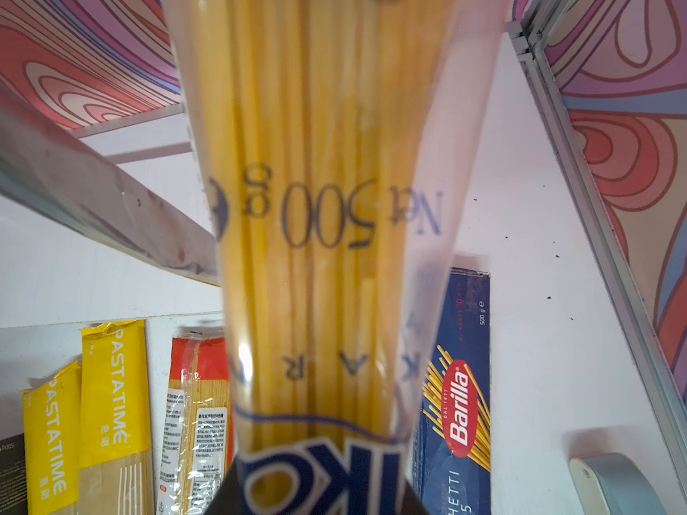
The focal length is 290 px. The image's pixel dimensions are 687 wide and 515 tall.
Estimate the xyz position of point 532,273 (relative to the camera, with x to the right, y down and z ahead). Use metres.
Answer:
(0.217, 0.017, 0.368)

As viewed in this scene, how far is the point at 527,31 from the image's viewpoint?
0.466 meters

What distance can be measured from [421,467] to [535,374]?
0.157 metres

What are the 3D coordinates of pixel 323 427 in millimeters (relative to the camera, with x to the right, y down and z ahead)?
(-5, 33, 60)

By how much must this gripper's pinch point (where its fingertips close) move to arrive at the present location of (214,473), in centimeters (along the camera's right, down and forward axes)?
(-13.1, 17.5, 21.2)

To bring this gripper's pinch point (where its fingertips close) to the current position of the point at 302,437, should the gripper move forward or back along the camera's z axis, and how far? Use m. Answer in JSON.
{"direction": "back", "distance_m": 0.034}

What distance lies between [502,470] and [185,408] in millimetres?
349

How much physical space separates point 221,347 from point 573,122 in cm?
56.9

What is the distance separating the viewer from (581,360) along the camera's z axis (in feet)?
1.132

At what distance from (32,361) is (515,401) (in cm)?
63.5

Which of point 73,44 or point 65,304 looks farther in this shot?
point 73,44

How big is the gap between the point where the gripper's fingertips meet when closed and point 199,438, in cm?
30.0

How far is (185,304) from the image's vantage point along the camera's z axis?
1.014 ft

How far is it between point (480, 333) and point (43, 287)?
52.3 cm

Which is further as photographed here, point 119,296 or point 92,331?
point 92,331

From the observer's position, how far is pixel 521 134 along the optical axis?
0.411 m

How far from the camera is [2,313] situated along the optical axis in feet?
1.036

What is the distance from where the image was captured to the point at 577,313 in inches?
14.02

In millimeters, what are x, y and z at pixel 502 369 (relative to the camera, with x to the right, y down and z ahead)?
(173, 117, 345)

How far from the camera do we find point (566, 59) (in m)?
0.455

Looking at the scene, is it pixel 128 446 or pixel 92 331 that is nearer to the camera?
pixel 128 446

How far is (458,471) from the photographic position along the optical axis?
28.9cm

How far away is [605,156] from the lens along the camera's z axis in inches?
16.48

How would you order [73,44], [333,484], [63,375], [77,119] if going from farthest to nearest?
[77,119]
[73,44]
[63,375]
[333,484]

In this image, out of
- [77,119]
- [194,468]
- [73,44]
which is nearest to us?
[194,468]

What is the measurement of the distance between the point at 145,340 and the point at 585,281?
1.797 feet

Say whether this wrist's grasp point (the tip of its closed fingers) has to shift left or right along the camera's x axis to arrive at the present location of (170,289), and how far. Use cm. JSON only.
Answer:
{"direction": "left", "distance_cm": 18.9}
